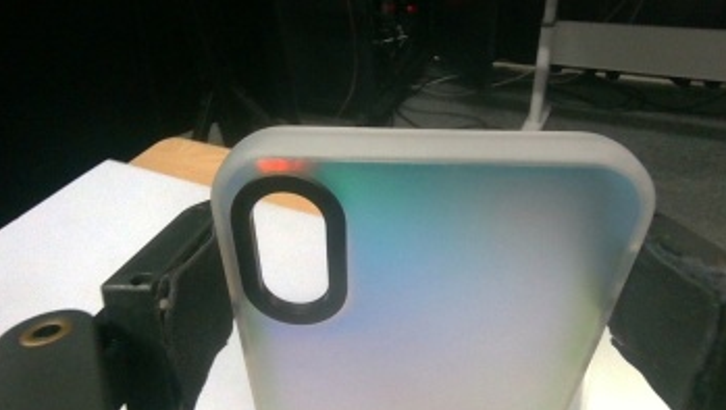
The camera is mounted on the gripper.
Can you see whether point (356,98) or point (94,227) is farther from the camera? point (356,98)
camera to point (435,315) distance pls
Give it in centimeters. 8
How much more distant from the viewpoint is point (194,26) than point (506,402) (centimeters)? 129
